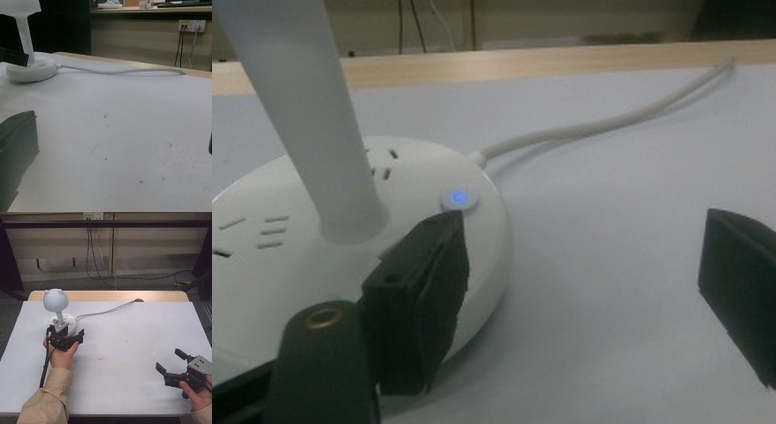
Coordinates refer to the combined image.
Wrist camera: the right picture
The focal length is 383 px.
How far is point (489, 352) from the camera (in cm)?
14.2
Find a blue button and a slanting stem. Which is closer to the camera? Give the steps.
Blue button: at (457, 195), depth ≈ 15.6 cm
Slanting stem: at (306, 107), depth ≈ 10.1 cm
Comparison: 10.1 < 15.6
Answer: slanting stem
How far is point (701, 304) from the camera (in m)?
0.165
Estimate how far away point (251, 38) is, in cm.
8.8
